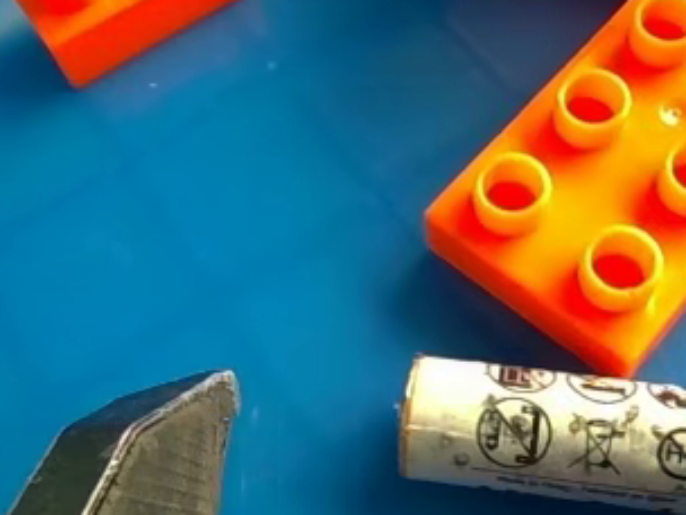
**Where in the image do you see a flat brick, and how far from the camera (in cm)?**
671,132, 11cm

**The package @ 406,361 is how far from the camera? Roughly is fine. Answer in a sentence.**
I don't see the package anywhere in the frame.

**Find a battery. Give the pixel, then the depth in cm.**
630,443, 9cm

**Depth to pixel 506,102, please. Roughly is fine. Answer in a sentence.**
The range from the camera to pixel 506,102 is 13cm.

